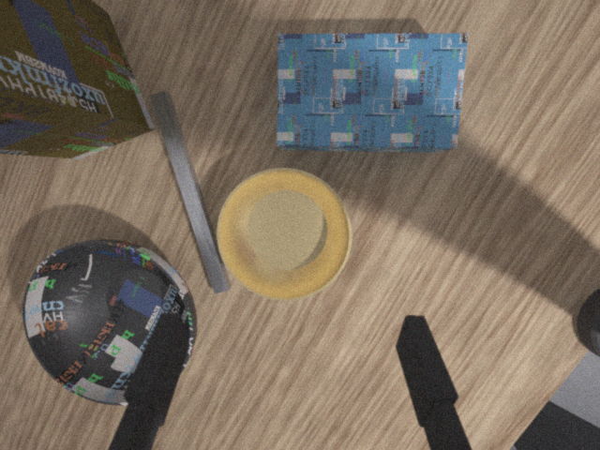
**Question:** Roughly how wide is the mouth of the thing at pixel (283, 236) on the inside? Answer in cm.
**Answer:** 12.3 cm

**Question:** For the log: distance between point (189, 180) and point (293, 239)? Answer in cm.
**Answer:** 12.3 cm

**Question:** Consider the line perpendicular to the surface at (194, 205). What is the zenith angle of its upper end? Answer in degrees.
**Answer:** 0 deg

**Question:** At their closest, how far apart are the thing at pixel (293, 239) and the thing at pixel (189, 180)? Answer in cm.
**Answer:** 2.4 cm

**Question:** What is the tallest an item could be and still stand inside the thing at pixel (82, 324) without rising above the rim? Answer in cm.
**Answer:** 5.5 cm

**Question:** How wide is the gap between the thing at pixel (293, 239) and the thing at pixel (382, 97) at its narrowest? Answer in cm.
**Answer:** 1.9 cm

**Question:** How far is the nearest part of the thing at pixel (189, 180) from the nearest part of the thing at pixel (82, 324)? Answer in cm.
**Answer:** 2.4 cm

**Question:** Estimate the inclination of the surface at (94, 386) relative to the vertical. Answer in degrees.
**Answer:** 13 deg

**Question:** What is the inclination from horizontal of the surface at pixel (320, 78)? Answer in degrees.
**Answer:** 0 deg

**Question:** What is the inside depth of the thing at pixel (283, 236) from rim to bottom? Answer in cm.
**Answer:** 3.2 cm

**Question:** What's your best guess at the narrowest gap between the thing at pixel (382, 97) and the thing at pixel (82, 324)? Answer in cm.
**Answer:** 15.1 cm

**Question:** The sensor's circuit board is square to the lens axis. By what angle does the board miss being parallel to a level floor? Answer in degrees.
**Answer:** 10 deg

